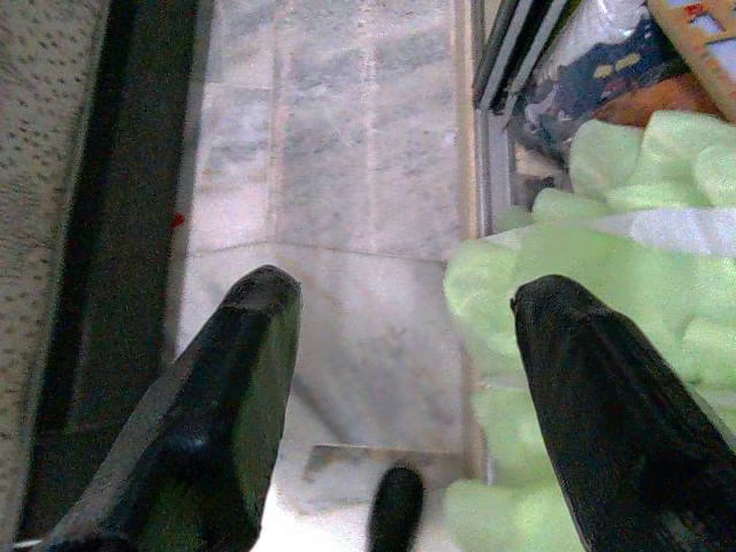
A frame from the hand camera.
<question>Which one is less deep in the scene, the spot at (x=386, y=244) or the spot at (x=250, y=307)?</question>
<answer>the spot at (x=250, y=307)</answer>
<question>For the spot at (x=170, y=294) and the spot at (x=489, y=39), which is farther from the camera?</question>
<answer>the spot at (x=170, y=294)</answer>
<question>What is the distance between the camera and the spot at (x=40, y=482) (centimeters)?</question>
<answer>51.5 cm</answer>
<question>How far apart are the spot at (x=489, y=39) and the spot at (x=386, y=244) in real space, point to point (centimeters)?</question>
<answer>32.3 cm</answer>
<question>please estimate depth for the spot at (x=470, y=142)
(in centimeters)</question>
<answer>72.5 cm</answer>
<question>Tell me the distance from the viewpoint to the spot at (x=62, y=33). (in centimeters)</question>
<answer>52.2 cm</answer>
